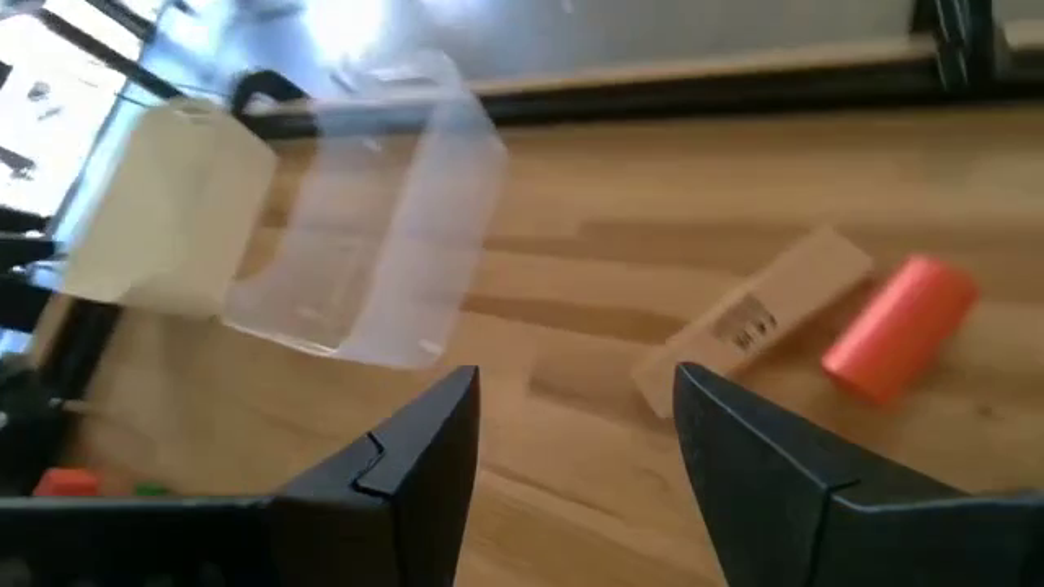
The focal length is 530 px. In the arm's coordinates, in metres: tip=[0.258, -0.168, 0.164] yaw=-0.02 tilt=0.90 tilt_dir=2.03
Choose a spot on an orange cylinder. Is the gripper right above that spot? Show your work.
Orange cylinder: pixel (886, 348)
Going straight down, the gripper lands at: (738, 464)
Offset right in the picture: about 0.068 m
Offset up in the picture: about 0.040 m
Picture right, in the arm's axes = (cos(yaw), sin(yaw)) = (cos(-0.02), sin(-0.02)) = (1.000, -0.020)
Picture up, in the arm's axes = (-sin(yaw), cos(yaw)) = (0.020, 1.000)
Move = offset right * picture right + offset up * picture up = 0.068 * (1.000, -0.020) + 0.040 * (0.020, 1.000) = (0.069, 0.039) m
Target = tip + move = (0.258, -0.168) + (0.069, 0.039) = (0.327, -0.129) m
Length of the move = sqrt(0.069^2 + 0.039^2) = 0.079 m
Lined up (within 0.02 m)? 0.079 >= 0.02, so no
